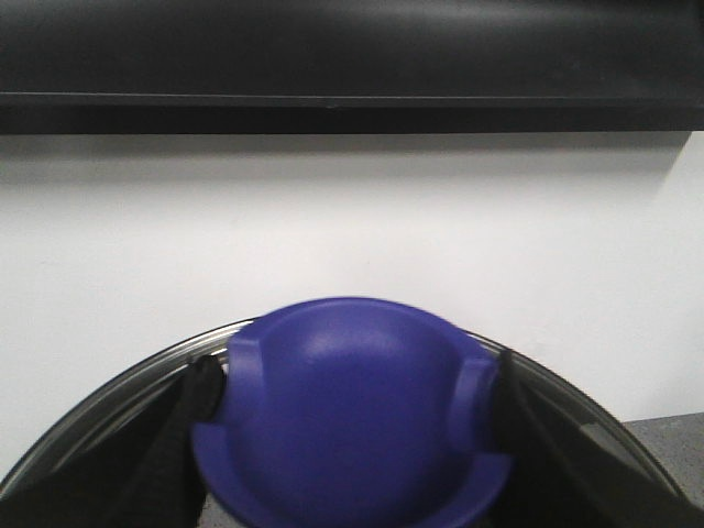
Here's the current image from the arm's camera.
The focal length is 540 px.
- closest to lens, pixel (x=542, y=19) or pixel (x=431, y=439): Pixel (x=431, y=439)
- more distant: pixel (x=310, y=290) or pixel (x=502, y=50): Pixel (x=310, y=290)
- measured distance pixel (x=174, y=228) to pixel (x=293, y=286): 9.9 cm
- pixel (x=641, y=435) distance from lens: 50.8 cm
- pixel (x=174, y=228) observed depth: 38.8 cm
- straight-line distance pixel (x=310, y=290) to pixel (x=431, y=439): 32.3 cm
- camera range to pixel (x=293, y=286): 42.4 cm
